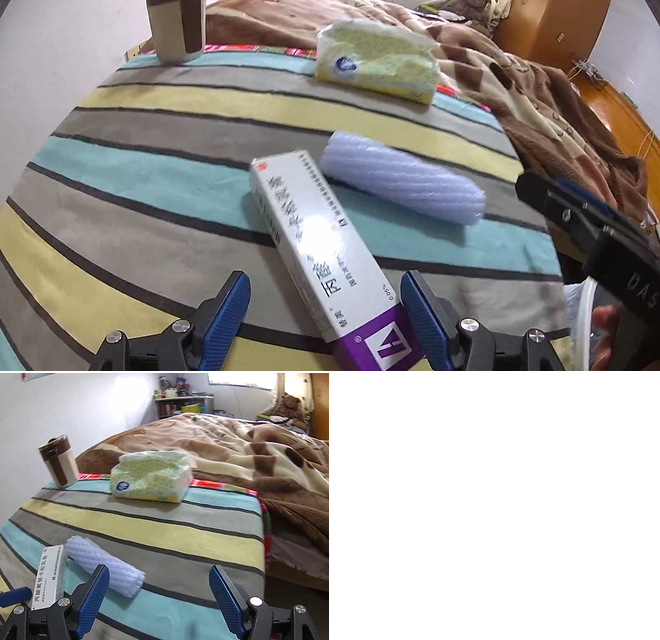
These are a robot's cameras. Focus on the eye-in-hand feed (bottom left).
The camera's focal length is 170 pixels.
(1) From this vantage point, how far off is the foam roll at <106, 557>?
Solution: 17.5 centimetres.
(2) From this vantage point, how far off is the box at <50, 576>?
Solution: 15.7 centimetres.
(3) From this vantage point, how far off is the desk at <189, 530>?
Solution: 23.2 centimetres.
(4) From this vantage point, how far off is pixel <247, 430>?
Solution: 80.5 centimetres.
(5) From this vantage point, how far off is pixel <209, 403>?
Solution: 197.2 centimetres.
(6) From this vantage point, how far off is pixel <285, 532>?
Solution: 29.8 centimetres.
